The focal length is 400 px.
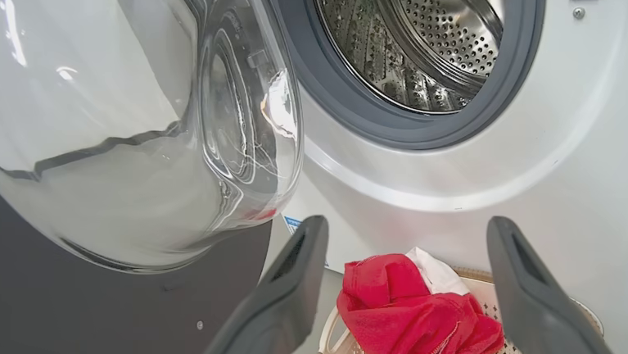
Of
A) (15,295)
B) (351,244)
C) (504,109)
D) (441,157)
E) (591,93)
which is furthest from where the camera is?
(351,244)

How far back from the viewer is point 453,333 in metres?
0.413

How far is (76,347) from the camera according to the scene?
255mm

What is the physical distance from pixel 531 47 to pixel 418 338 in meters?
0.298

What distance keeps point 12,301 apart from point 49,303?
0.73 inches

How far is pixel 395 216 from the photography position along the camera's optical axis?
533 mm

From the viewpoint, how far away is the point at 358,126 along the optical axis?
1.664ft

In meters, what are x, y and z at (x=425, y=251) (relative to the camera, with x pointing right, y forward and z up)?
(0.150, 0.531, -0.101)

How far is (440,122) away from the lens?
42.3 cm

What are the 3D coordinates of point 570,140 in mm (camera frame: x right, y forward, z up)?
(224, 319, 31)

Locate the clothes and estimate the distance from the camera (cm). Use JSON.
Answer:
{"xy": [419, 335], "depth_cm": 40.0}

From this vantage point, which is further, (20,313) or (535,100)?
(535,100)

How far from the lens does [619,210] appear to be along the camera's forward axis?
1.038ft

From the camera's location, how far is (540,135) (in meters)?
0.346

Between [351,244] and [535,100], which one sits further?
[351,244]

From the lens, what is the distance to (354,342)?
48.6 centimetres

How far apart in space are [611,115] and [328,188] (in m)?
0.386

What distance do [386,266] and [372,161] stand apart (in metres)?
0.138
